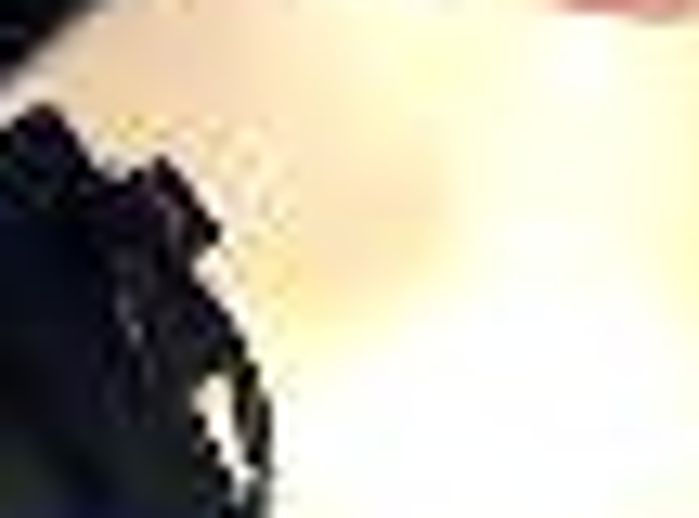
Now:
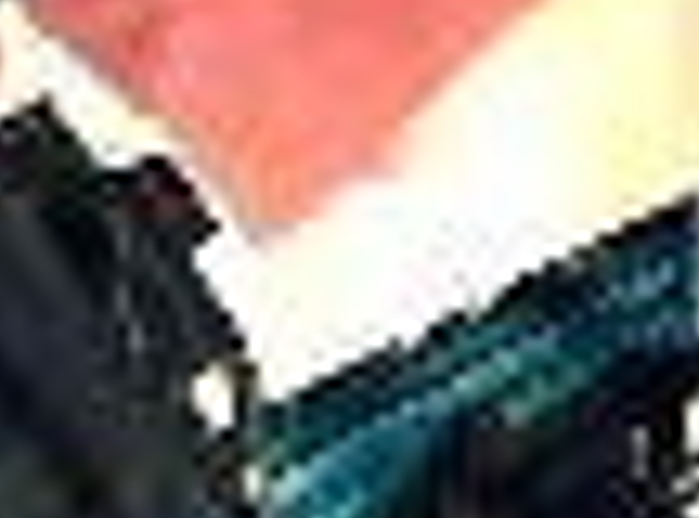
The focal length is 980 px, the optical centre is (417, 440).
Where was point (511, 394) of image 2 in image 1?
out of view
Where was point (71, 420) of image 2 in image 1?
on the gripper
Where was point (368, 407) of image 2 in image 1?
out of view
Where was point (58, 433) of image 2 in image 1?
on the gripper
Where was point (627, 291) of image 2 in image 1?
out of view
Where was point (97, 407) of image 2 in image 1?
on the gripper
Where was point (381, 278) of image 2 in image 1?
out of view
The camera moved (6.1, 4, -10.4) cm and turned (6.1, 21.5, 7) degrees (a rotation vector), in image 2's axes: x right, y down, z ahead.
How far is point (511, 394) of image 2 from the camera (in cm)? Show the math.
In image 1: out of view, so can't triangulate
Depth by eye ≈ 46.9 cm
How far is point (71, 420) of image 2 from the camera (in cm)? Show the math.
In image 1: it moves with the camera, so can't triangulate
Depth by eye ≈ 9.3 cm
